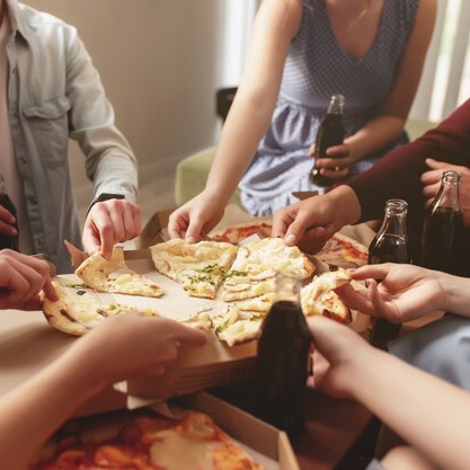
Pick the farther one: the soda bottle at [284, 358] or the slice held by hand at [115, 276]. The slice held by hand.
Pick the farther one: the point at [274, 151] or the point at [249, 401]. The point at [274, 151].
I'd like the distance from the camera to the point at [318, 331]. 110.1 centimeters.
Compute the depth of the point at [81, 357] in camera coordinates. 101.6 centimeters.
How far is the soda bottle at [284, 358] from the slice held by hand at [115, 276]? 37.4 centimeters.
